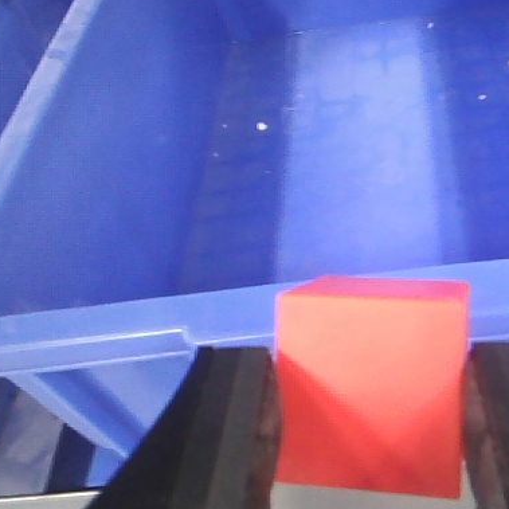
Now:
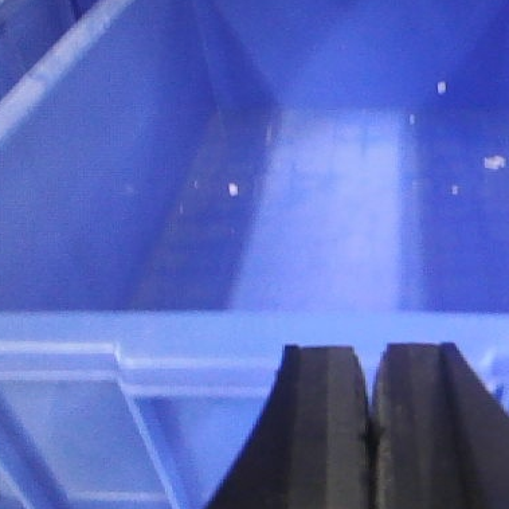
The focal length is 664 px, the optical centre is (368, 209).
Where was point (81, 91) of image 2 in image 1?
[99, 61]
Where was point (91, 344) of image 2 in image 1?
[161, 329]
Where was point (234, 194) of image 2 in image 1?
[263, 132]
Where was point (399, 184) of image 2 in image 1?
[425, 99]
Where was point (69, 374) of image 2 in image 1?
[145, 356]
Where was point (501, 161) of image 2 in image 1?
out of view
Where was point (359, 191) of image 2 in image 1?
[386, 112]
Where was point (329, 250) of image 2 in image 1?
[364, 178]
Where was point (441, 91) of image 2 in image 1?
out of view
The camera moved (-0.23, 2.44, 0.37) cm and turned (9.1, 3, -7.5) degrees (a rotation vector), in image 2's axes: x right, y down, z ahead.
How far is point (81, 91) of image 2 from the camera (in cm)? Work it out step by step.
Match in image 1: (99, 61)
Lens distortion: small
Without the rotation = (99, 61) rotated by (-9.1, -3, 7.5) degrees = (80, 131)
Disparity in y = 131 - 91 = 40 px
Pixels from centre = 131 - 209 = -78 px
Depth = (focal length * move down - pixels from centre * move ahead) / disparity = (664 * 2.44 - (-78) * 0.37) / 40 = (1620.16 - (-28.86)) / 40 = 1649.02 / 40 = 41.2 cm
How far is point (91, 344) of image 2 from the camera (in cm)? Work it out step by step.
Match in image 1: (161, 329)
Lens distortion: small
Without the rotation = (161, 329) rotated by (-9.1, -3, 7.5) degrees = (91, 413)
Disparity in y = 413 - 344 = 69 px
Pixels from centre = 413 - 209 = 204 px
Depth = (focal length * move down - pixels from centre * move ahead) / disparity = (664 * 2.44 - 204 * 0.37) / 69 = (1620.16 - 75.48) / 69 = 1544.68 / 69 = 22.4 cm
